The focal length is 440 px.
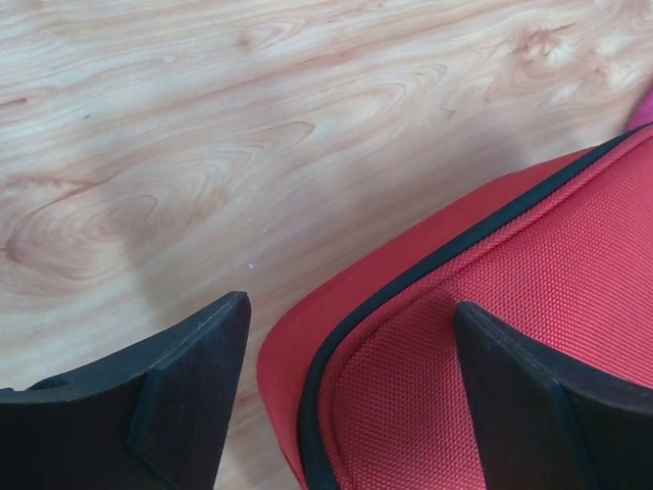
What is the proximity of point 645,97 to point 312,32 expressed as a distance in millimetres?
256

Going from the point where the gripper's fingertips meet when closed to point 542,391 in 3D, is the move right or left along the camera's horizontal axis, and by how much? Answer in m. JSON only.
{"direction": "right", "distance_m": 0.031}

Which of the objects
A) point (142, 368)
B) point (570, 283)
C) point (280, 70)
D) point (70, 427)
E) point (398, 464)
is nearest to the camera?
point (70, 427)

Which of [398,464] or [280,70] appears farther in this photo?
[280,70]

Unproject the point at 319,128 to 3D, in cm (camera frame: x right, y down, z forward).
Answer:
(-0.3, -6.2, 23.6)

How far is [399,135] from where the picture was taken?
25.0cm

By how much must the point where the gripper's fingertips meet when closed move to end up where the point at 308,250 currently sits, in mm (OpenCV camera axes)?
(-17, -17, 82)

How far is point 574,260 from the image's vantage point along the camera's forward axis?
5.94 inches

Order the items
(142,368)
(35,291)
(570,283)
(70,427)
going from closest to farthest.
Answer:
(70,427)
(142,368)
(570,283)
(35,291)

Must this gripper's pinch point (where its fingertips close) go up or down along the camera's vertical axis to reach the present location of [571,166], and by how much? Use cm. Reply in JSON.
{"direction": "up", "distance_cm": 5.0}

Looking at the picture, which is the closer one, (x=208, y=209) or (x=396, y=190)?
(x=208, y=209)

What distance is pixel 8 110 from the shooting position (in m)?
0.195

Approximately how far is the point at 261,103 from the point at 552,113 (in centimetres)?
19.3

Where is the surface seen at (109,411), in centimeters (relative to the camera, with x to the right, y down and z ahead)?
(-3.2, 2.5, 6.7)

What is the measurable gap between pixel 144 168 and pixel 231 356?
119 millimetres

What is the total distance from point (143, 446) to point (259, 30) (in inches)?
8.29

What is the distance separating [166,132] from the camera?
0.214m

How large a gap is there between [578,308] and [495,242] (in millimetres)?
41

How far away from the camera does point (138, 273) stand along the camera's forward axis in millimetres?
207

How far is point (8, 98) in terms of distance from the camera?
7.69 inches

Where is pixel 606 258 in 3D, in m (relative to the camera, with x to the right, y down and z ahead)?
(0.103, 0.005, 0.155)

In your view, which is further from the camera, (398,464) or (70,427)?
(398,464)

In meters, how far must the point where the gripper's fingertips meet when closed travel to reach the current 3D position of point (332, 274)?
0.085

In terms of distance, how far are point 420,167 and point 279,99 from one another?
88 millimetres

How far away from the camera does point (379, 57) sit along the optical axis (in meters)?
0.249

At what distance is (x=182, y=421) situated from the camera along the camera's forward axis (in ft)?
0.308

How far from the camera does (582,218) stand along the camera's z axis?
153 mm
